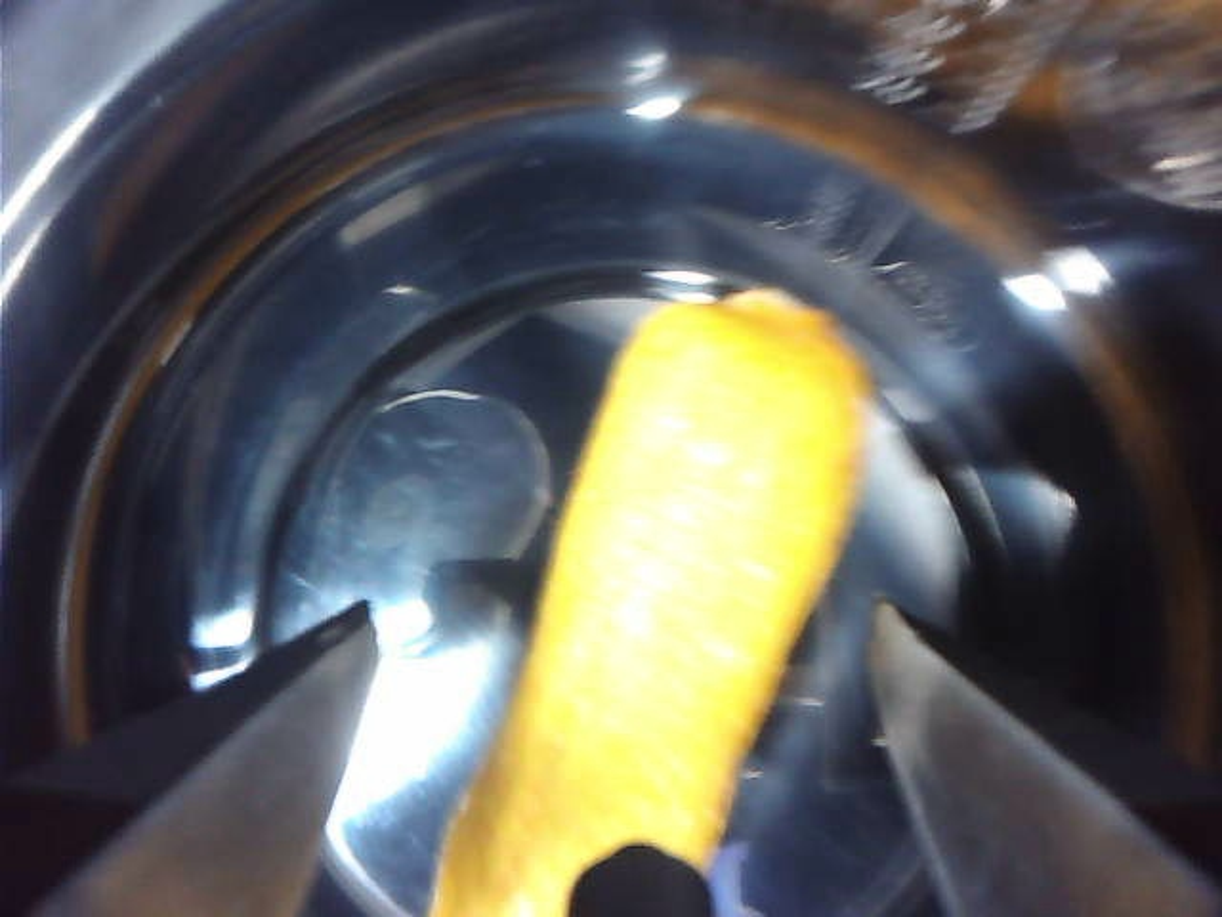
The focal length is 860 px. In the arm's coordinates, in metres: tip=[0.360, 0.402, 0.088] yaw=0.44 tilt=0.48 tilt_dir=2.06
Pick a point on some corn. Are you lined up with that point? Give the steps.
Corn: at (669, 593)
Spot straight below the gripper: (625, 621)
Offset right in the image ≈ 0.005 m
Offset up in the image ≈ 0.006 m
Image right, in the arm's axes = (cos(yaw), sin(yaw)) = (cos(0.44), sin(0.44)) = (0.905, 0.426)
Image up, in the arm's axes = (-sin(yaw), cos(yaw)) = (-0.426, 0.905)
Move = offset right × image right + offset up × image up = 0.005 × (0.905, 0.426) + 0.006 × (-0.426, 0.905) = (0.002, 0.008) m
Goal = tip + move = (0.360, 0.402) + (0.002, 0.008) = (0.362, 0.410) m
Length of the move = √(0.002² + 0.008²) = 0.008 m
Lined up (within 0.02 m)? 0.008 < 0.02, so yes
